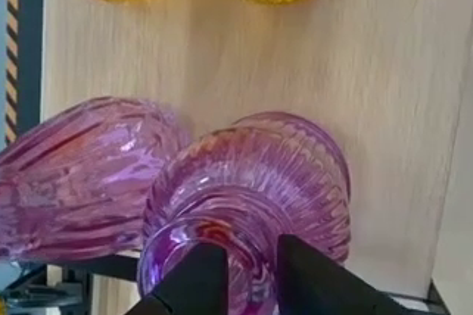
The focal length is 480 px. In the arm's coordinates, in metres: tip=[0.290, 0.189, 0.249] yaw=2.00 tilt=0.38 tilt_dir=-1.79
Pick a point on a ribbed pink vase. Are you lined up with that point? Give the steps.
Ribbed pink vase: at (44, 206)
Going straight down, the gripper lands at: (257, 257)
Offset right in the image ≈ -0.073 m
Offset up in the image ≈ 0.003 m
Image right, in the arm's axes = (cos(yaw), sin(yaw)) = (cos(2.00), sin(2.00)) = (-0.416, 0.909)
Image up, in the arm's axes = (-sin(yaw), cos(yaw)) = (-0.909, -0.416)
Move = offset right · image right + offset up · image up = -0.073 · (-0.416, 0.909) + 0.003 · (-0.909, -0.416) = (0.028, -0.068) m
Target = tip + move = (0.290, 0.189) + (0.028, -0.068) = (0.318, 0.121) m
Length of the move = √(0.028² + (-0.068)²) = 0.074 m
Lined up (within 0.02 m)? 0.074 ≥ 0.02, so no
